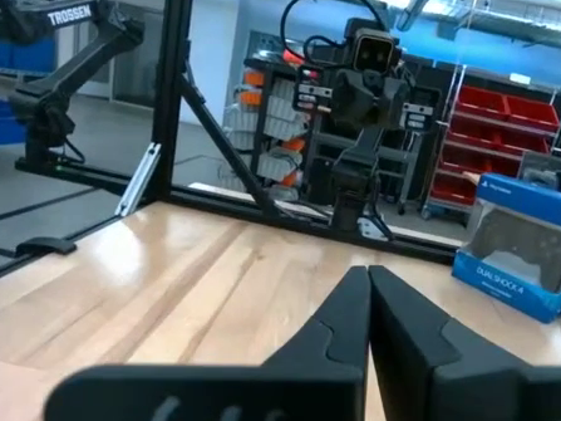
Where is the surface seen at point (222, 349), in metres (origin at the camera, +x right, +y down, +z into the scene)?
(-0.054, 0.134, 0.395)

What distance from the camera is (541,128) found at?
3866 mm

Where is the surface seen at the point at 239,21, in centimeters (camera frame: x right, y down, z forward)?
(-49.4, -231.1, 500.5)

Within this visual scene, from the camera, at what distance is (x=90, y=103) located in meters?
5.704

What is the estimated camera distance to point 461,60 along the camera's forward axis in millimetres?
4744

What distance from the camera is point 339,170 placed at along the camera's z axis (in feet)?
2.343

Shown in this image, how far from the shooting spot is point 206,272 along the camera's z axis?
0.547 meters

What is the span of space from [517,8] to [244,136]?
3962 millimetres

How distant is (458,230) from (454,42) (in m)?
2.453

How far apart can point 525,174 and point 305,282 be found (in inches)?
101.92

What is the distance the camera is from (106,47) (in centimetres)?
84.1

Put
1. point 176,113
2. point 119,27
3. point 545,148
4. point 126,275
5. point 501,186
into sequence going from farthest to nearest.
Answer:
point 545,148, point 119,27, point 176,113, point 501,186, point 126,275

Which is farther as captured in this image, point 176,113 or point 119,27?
point 119,27

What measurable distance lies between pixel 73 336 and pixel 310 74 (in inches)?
14.84

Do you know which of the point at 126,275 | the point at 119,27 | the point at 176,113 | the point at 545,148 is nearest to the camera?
the point at 126,275

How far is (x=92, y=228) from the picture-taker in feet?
2.039

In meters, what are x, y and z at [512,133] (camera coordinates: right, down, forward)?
(2.440, -0.806, 3.981)

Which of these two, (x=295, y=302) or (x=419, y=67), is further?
(x=419, y=67)

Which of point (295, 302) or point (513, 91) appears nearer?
point (295, 302)

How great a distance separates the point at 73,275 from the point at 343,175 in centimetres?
43.7

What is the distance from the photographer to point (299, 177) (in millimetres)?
3592

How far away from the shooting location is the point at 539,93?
413.3 cm

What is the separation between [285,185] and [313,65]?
8.756 feet
